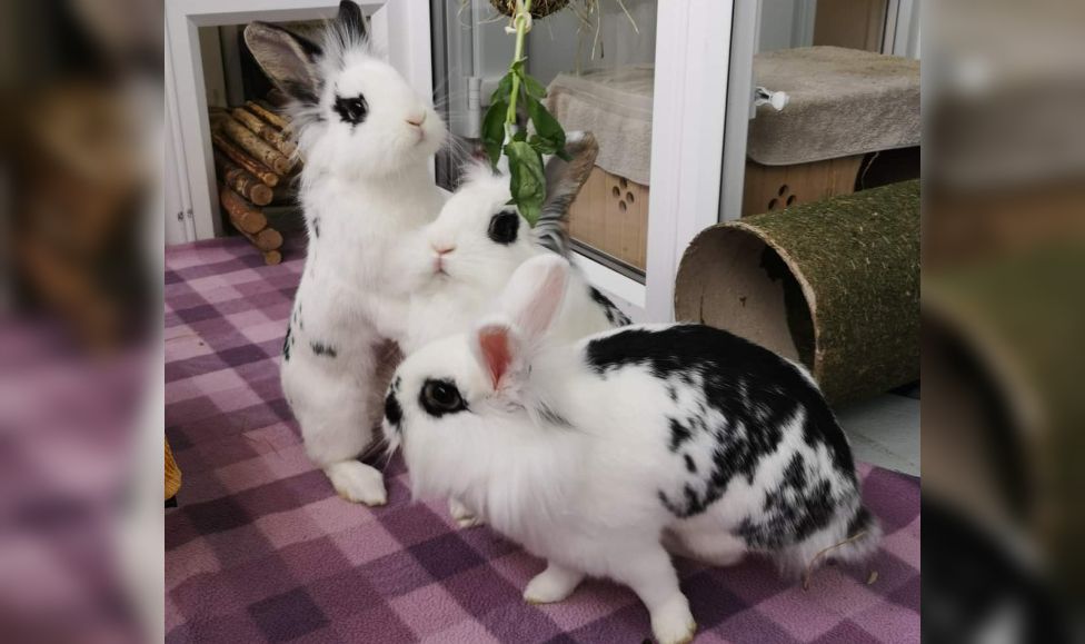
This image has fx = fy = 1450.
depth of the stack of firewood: 6.2 ft
